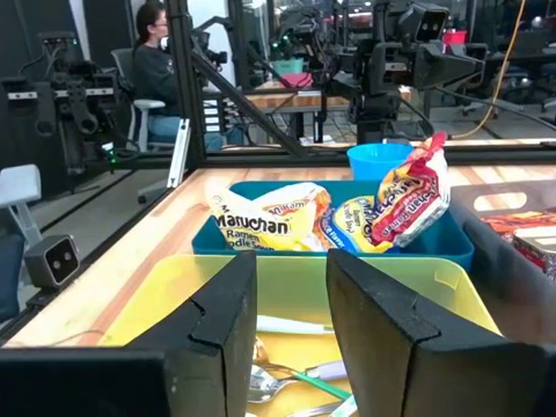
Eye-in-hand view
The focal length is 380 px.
Work out how far point (244, 231) is from the camera's viewpoint. Use mm. Just the number.
=> 361
What's the range from the camera to point (144, 225)? Use mm. Just the number.
=> 554
point (298, 82) further from lens than point (139, 226)
=> yes
what's the gap in depth from point (85, 218) to point (553, 49)
Use mm. Just the number.
=> 1010
If I drew a straight line from point (139, 226) to point (144, 225), how long would it be? Use mm. Just the number.
=> 7
Checking: how far is point (553, 49) from point (244, 231)? Use mm. Just the number.
=> 4626
